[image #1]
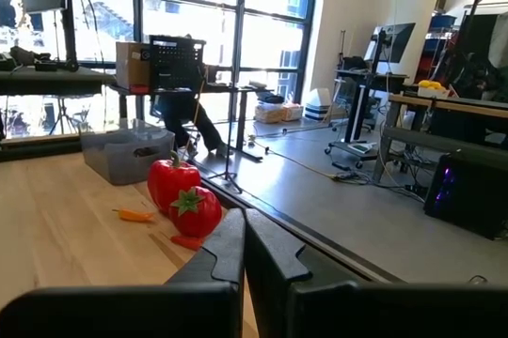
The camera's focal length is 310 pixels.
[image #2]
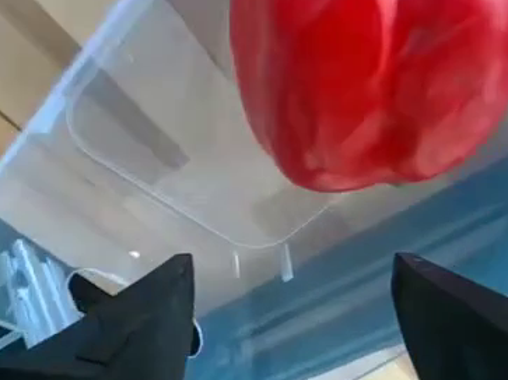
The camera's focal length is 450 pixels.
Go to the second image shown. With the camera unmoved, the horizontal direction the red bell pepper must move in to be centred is left.
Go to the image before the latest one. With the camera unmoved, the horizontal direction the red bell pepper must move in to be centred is right.
